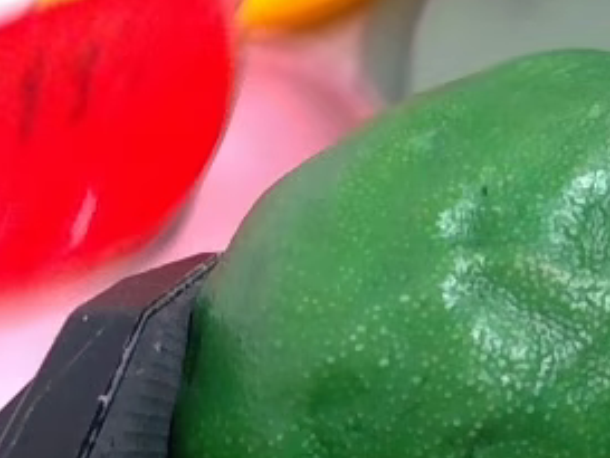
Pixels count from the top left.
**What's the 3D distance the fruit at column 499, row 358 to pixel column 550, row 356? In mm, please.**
Between the fruit at column 499, row 358 and pixel column 550, row 356, the distance is 4 mm.

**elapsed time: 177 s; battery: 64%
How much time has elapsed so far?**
The elapsed time is 177 s.

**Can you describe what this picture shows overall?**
A bumpy, shiny green object with pale speckles, resembling an avocado or mango, fills much of the view beside a dark gripper finger. Behind it are a blurry bright red object with dark marks, a pink surface and a bit of yellow-orange at the top.

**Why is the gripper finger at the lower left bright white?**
It isn't white; it's black.

